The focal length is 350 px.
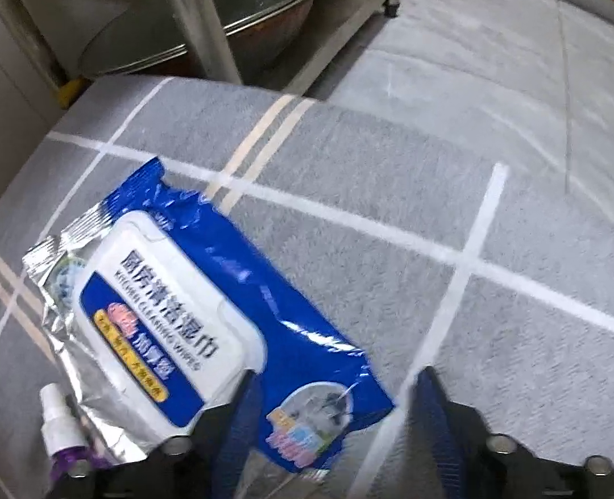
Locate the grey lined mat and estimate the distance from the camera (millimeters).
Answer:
(539, 314), 126 millimeters

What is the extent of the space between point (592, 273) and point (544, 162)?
0.402m

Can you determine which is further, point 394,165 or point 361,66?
point 361,66

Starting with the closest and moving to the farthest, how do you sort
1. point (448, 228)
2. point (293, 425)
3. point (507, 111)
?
point (293, 425) < point (448, 228) < point (507, 111)

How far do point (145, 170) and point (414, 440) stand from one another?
7.13 inches

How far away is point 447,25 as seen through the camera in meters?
0.626

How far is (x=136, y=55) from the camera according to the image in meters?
0.295

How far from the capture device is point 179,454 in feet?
0.227

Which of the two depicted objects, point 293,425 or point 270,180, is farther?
point 270,180

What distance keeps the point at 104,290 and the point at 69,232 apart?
5.8 cm

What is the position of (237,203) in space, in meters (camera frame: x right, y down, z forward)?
(-0.036, -0.024, 0.177)

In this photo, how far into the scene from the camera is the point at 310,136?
189 mm

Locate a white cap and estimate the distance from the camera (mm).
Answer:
[65, 434], 116 mm

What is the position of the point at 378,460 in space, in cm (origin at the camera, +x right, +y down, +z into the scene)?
(2.6, 8.0, 11.4)

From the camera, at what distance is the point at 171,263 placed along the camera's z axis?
132 millimetres

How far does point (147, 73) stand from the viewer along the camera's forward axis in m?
0.293

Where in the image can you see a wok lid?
(226,12)

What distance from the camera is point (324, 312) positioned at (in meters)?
0.145

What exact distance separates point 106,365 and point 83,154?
0.186 meters

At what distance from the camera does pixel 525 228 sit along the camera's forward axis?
14.5cm
